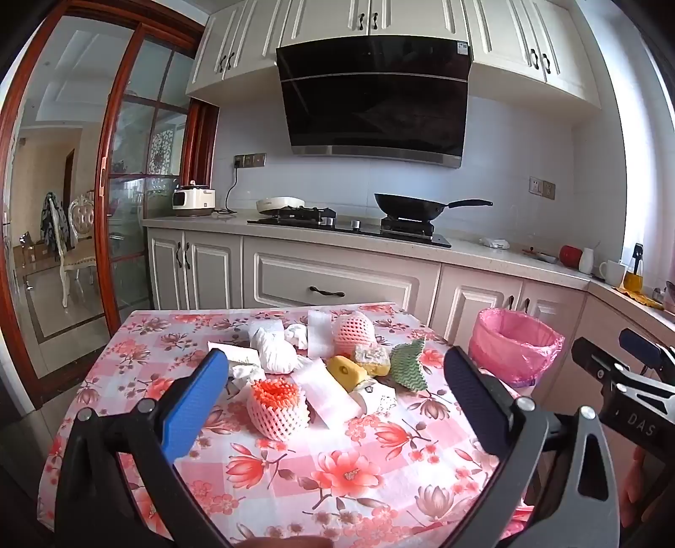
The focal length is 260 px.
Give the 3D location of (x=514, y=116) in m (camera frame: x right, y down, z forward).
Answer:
(0.963, -0.867, 0.957)

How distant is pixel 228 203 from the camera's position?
1.626 meters

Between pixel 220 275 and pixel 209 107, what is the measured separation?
4.494 feet

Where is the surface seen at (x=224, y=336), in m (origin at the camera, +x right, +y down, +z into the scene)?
(-0.248, 0.131, 0.529)

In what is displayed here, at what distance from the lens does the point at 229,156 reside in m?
1.550

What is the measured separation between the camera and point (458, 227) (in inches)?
48.06

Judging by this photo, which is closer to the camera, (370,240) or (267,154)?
(370,240)

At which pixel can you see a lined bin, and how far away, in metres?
(513, 345), 0.445 metres

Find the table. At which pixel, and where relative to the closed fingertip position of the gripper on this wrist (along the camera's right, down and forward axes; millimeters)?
(320, 471), offset (-19, 200, 120)

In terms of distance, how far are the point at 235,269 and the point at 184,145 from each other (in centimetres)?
117.4

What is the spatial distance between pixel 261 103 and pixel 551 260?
185.6 cm

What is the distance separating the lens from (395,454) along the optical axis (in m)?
0.280

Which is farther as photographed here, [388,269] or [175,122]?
[175,122]

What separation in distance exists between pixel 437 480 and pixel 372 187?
51.39 inches

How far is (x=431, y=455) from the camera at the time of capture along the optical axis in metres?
0.276

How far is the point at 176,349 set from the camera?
0.448 meters

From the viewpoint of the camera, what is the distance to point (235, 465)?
0.237 metres

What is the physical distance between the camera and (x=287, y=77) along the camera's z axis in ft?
3.250

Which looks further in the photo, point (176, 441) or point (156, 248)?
point (156, 248)
